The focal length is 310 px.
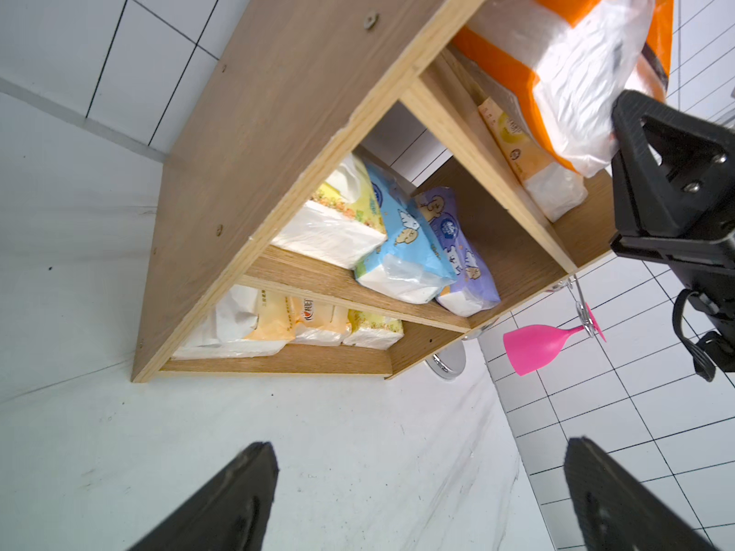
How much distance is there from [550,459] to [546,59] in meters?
0.84

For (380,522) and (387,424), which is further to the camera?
(387,424)

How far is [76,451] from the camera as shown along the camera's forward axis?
0.25 meters

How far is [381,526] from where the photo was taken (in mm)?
372

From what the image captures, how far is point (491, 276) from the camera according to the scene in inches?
15.03

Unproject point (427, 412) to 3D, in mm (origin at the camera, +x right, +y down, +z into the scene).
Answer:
(108, 225, 531)

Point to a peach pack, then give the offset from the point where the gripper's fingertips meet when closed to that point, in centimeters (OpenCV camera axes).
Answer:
(528,158), offset (14.6, -16.0, 19.2)

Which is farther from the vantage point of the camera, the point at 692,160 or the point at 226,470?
the point at 692,160

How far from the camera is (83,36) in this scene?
352 millimetres

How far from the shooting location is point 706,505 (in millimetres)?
480

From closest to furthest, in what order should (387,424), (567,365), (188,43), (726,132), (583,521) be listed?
(583,521) → (726,132) → (188,43) → (387,424) → (567,365)

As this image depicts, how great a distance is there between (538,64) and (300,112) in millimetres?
122

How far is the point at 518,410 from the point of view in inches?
30.14

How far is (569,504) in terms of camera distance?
64.0 cm

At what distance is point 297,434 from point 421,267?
0.754 feet

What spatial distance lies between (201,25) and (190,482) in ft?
1.37

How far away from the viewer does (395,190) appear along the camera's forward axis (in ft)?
1.09

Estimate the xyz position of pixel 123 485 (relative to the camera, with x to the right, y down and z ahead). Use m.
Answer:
(-0.180, 0.147, 0.260)
